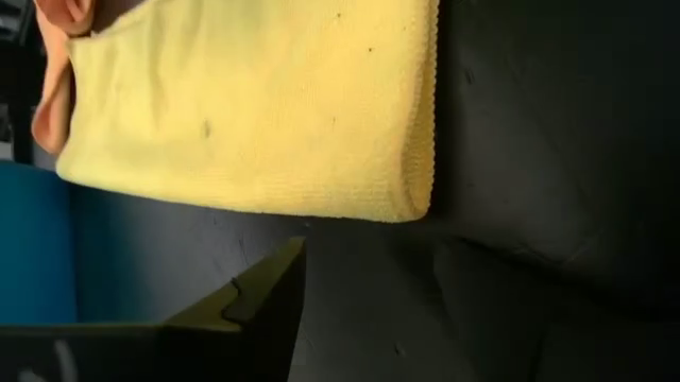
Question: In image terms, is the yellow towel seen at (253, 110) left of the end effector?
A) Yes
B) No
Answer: A)

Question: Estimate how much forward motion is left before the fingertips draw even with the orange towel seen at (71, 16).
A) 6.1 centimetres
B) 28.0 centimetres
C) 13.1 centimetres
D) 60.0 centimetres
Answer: B)

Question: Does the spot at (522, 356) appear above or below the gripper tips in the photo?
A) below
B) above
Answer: A)

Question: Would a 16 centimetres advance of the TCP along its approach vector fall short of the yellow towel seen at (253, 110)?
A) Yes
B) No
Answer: B)

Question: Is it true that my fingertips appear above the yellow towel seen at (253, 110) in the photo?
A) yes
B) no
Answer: B)

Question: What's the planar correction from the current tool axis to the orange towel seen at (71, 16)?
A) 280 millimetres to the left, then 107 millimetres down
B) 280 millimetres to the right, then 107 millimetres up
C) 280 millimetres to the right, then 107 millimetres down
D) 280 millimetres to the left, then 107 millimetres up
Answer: D)

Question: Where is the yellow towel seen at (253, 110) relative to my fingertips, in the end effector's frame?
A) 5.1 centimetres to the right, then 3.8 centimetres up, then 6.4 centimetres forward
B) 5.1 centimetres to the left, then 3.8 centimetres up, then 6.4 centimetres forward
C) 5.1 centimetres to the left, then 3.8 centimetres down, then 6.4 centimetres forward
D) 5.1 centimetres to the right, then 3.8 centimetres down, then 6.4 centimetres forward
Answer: B)

